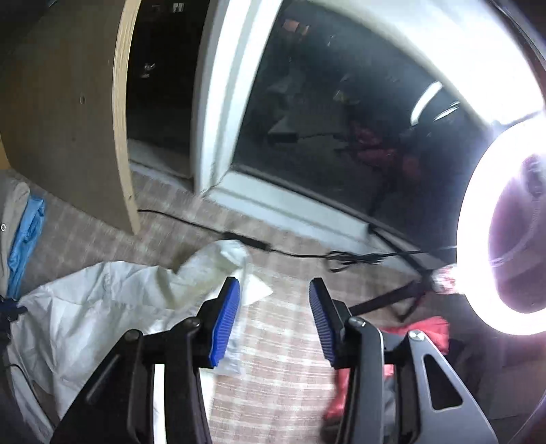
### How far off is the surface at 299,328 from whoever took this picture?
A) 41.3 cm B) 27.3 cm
B

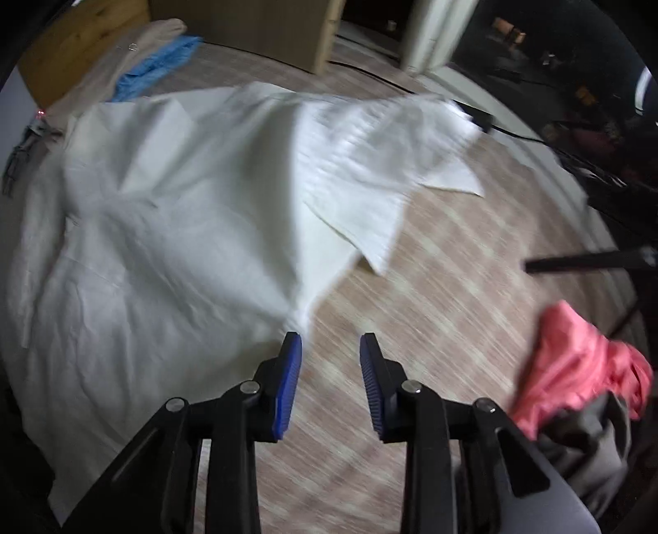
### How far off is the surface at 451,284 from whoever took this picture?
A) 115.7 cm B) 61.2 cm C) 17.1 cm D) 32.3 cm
C

